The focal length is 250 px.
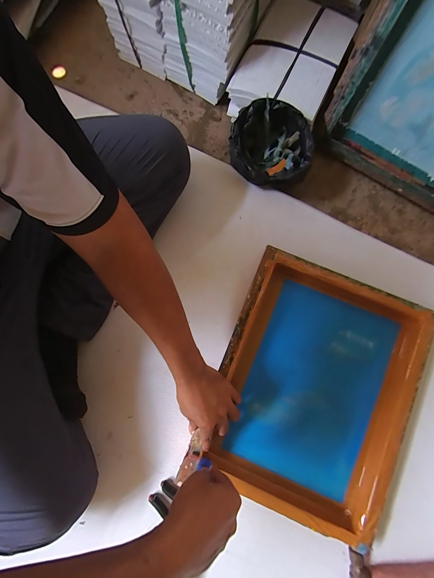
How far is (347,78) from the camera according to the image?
46.3cm

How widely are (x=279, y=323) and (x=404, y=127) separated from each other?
0.464m

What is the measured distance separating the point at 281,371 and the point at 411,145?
53.9cm

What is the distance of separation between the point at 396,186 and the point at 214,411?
609mm

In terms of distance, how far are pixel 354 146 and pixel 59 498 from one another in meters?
0.858

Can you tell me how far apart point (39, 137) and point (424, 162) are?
0.680 meters

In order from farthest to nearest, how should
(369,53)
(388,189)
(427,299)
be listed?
1. (388,189)
2. (427,299)
3. (369,53)

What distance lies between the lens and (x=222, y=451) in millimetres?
489

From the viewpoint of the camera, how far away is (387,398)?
1.553ft

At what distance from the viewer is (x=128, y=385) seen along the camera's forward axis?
514 mm

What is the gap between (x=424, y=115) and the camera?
1.538 feet

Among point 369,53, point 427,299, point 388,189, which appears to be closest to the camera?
point 369,53

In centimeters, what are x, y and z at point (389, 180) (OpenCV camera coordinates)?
(38.6, -24.1, 56.0)

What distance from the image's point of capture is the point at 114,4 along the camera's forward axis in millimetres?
502

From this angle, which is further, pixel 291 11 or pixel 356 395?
pixel 291 11

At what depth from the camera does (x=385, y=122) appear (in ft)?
1.672

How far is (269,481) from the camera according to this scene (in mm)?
476

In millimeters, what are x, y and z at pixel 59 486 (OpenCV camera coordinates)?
(-240, 302, 382)

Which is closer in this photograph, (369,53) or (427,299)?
(369,53)

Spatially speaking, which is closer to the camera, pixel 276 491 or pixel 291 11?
pixel 276 491

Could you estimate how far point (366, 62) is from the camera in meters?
0.439

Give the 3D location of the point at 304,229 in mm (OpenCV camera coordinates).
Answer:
(189, -128, 538)

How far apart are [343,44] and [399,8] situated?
0.156 m
